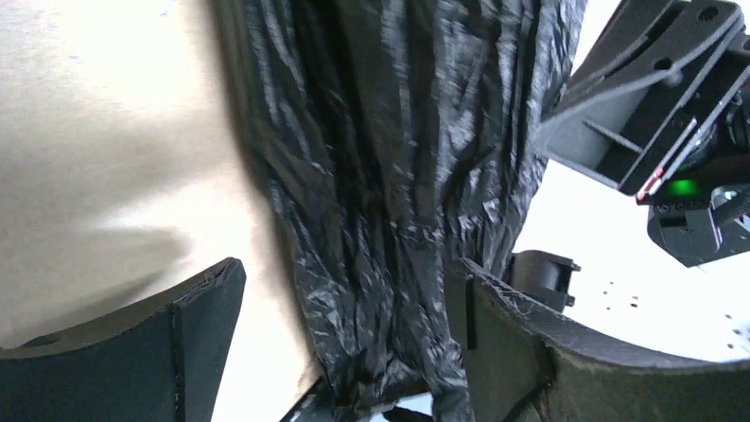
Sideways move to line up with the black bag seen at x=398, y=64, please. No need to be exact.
Right by 2 cm
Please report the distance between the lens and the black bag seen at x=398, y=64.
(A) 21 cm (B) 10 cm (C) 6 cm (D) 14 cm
D
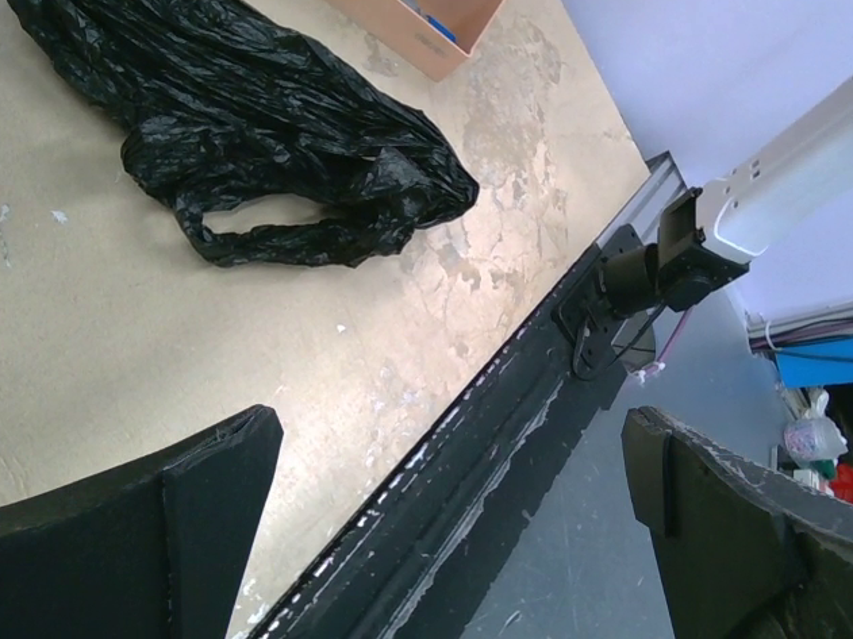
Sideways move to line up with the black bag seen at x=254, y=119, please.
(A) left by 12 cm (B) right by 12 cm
A
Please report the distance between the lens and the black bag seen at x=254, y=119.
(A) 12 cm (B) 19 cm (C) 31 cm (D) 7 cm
C
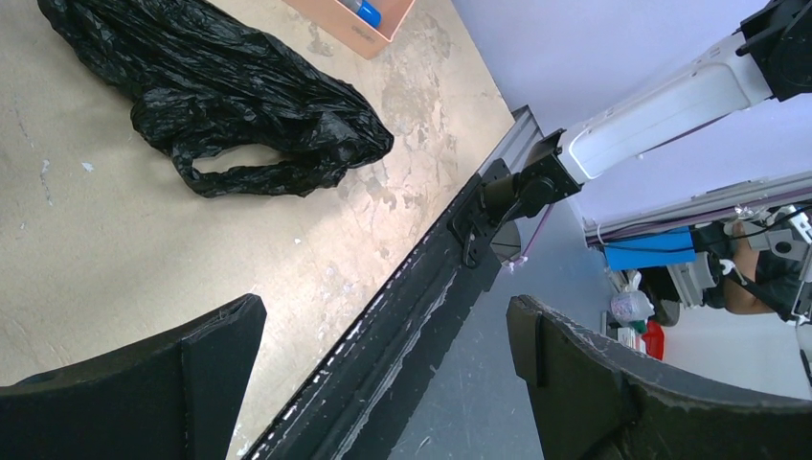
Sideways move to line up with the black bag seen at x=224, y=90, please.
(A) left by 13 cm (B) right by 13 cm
A
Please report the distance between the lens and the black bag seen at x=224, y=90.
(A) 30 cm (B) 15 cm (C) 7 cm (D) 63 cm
A
